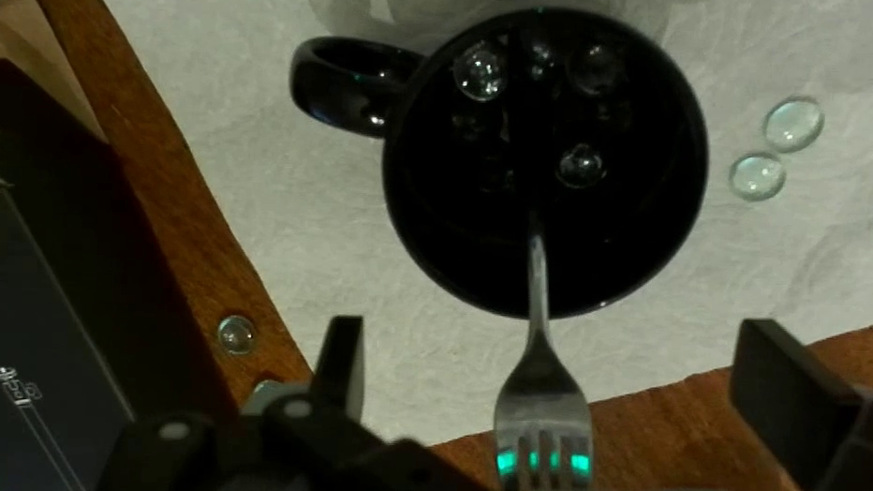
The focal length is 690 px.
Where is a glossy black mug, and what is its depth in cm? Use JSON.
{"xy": [450, 242], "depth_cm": 19.9}
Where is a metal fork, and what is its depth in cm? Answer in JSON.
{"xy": [543, 392], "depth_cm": 17.2}
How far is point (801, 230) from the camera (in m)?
0.27
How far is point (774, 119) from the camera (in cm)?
24.9
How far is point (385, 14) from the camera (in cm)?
25.4
